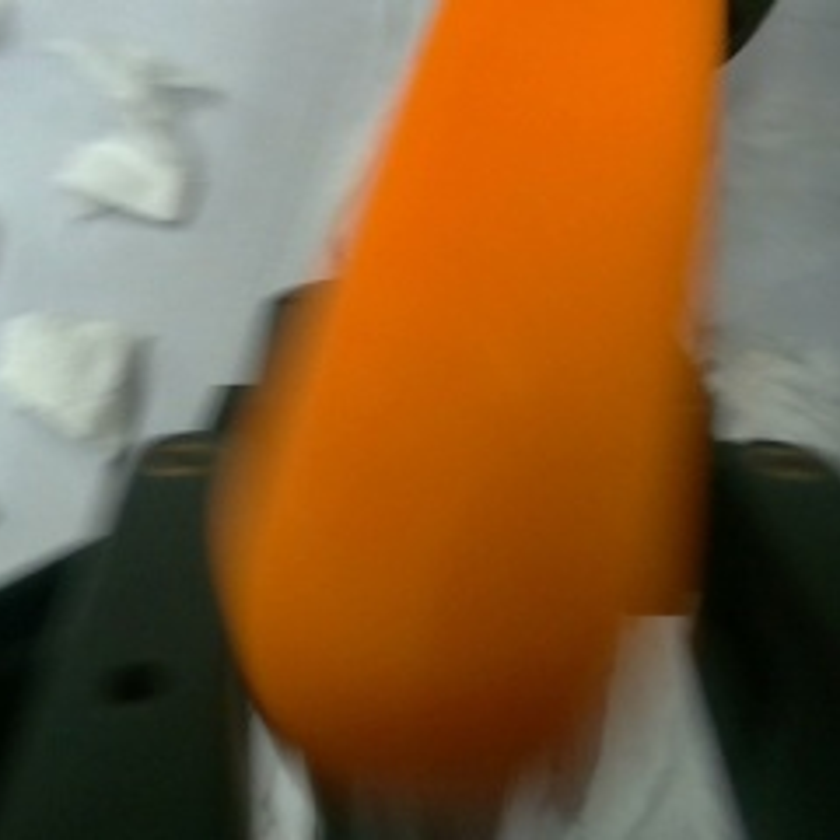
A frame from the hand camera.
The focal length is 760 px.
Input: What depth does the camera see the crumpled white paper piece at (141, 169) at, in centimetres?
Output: Approx. 20.0 cm
